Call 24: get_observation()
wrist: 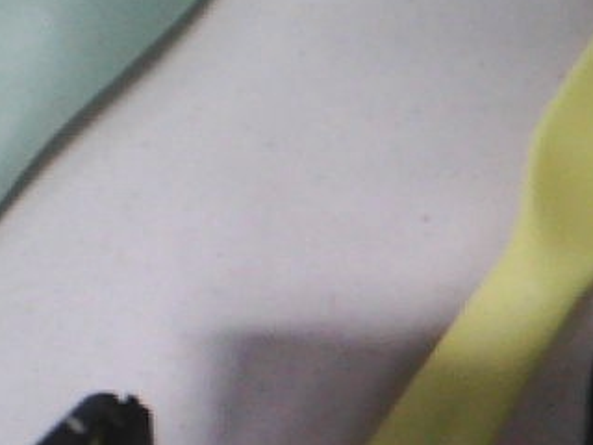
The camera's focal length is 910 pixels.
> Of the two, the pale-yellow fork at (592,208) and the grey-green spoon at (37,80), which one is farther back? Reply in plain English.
The grey-green spoon, I'd say.
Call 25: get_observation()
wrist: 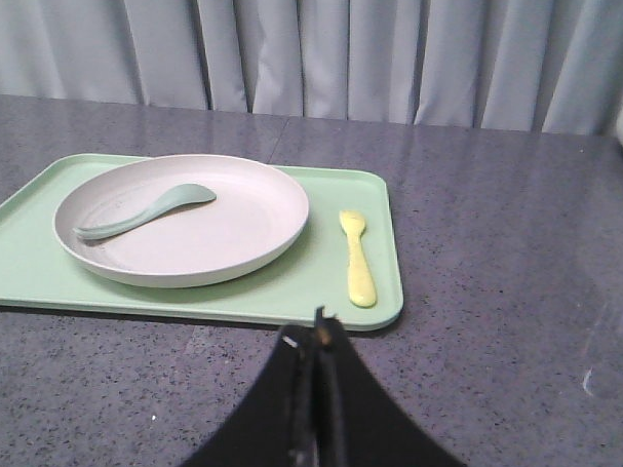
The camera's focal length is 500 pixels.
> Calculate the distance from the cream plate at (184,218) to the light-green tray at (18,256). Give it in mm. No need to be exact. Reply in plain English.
Around 144 mm, point to point.
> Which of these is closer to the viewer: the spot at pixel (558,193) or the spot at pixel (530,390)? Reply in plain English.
The spot at pixel (530,390), it seems.
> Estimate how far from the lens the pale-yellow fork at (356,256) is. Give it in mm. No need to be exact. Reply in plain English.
The depth is 450 mm.
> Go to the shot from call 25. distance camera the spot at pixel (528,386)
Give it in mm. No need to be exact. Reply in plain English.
Approximately 341 mm.
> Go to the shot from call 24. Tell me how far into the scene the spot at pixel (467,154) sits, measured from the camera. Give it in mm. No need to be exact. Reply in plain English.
Depth: 138 mm.
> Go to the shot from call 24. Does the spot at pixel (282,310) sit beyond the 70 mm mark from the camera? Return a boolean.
True
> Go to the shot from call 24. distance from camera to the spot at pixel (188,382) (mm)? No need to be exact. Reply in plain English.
Approximately 151 mm.
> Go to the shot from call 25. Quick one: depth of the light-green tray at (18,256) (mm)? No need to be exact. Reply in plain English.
438 mm.
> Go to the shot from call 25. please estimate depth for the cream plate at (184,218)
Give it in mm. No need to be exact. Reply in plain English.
The depth is 494 mm.
